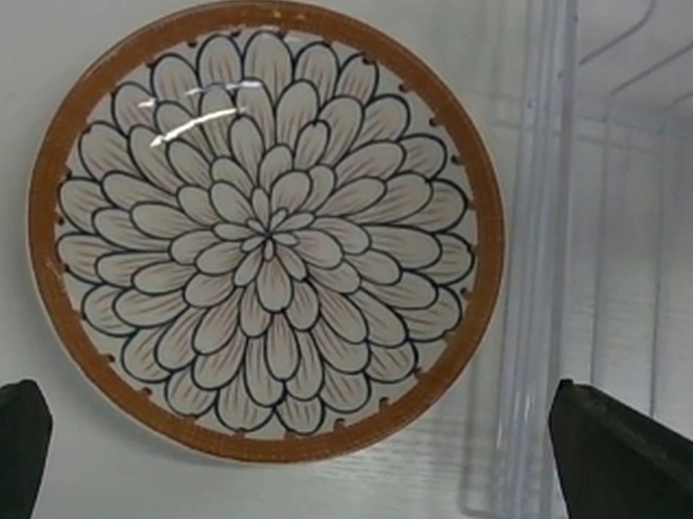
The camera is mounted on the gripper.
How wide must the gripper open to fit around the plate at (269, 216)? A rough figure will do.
About 20cm
